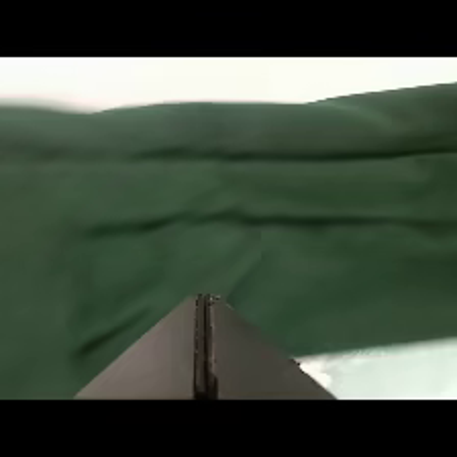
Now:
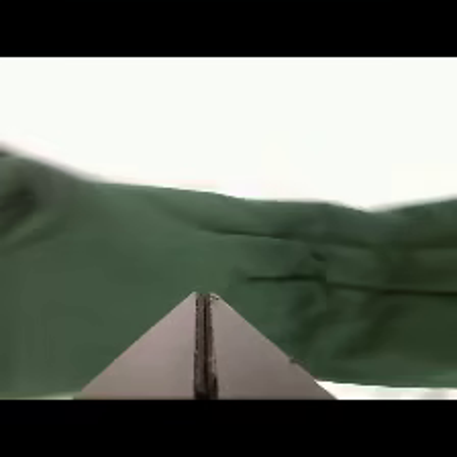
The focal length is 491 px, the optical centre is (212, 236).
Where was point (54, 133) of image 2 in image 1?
out of view
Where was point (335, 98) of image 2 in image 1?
[314, 89]
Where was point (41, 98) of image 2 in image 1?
out of view
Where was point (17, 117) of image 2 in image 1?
out of view
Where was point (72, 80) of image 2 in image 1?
out of view
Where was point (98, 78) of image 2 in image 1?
out of view
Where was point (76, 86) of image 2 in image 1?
out of view
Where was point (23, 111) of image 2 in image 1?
out of view
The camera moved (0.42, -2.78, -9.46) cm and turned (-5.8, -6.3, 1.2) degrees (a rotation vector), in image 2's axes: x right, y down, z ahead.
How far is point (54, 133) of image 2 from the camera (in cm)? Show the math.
Same point in image 1: out of view, so can't triangulate
Depth ≈ 32.9 cm
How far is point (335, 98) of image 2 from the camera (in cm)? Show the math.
Same point in image 1: (314, 89)
Lens distortion: small
With the camera's turn undone = (314, 89) rotated by (5.8, 6.3, -1.2) degrees = (373, 25)
Disparity in y = 25 − 98 = -73 px
Pixels from centre = 25 − 236 = -211 px
Depth = (focal length × move down − pixels from centre × move ahead) ÷ disparity = (491 × (-2.78) − (-211) × (-9.46)) ÷ (-73) = (-1364.98 − 1996.06) ÷ (-73) = -3361.04 ÷ (-73) = 46.0 cm
